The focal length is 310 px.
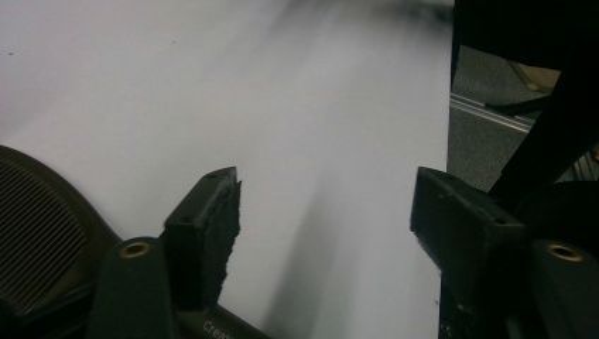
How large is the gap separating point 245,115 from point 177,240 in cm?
14.3

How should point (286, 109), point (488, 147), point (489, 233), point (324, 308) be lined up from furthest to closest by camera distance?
point (488, 147) → point (286, 109) → point (324, 308) → point (489, 233)

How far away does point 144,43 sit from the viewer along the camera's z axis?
0.229 m

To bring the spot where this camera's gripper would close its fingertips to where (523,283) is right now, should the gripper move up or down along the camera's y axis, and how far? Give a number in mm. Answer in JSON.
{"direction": "down", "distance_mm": 17}

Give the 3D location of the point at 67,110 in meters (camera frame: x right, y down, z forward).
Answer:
(-0.140, -0.035, 0.183)

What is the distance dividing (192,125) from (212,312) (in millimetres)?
115

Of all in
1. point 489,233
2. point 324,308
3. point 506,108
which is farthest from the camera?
point 506,108

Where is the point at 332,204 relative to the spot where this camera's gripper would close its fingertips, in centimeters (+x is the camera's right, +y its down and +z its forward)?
(0.9, 1.3, 6.1)

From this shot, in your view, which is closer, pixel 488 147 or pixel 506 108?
pixel 488 147

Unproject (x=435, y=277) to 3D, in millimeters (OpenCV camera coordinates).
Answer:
(71, 56, 158)

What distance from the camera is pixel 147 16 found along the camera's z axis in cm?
24.9

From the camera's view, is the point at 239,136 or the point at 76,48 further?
the point at 76,48

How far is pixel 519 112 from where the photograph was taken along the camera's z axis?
4.461ft

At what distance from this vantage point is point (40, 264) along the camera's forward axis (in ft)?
0.423

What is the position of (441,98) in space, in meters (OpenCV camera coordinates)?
(0.115, -0.057, 0.245)

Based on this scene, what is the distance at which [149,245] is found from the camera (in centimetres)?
6.8

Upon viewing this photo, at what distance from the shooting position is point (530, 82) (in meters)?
1.485

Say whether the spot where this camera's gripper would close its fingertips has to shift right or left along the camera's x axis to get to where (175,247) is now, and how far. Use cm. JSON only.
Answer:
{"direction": "left", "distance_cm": 3.8}

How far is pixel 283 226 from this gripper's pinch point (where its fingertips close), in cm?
5.7

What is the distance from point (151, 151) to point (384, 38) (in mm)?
226

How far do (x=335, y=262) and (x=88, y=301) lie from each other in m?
0.113

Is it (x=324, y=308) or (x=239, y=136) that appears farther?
(x=239, y=136)

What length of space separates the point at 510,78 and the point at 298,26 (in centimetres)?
169.5

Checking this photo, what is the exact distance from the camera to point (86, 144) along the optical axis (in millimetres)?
172

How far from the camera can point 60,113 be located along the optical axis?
18.1 centimetres

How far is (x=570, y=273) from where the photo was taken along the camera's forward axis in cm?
5.6
